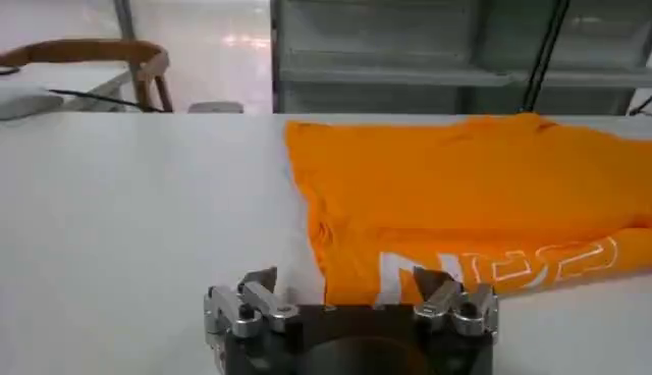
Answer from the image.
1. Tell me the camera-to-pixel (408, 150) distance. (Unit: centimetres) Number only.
46.1
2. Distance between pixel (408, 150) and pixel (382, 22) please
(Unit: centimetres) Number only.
124.7
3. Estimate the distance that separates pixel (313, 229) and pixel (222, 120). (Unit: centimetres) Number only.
32.6
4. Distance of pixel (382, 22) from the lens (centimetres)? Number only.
148.8
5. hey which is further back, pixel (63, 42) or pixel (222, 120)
pixel (63, 42)
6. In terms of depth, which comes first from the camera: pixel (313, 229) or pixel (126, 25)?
pixel (313, 229)
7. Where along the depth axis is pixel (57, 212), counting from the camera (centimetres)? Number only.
30.4
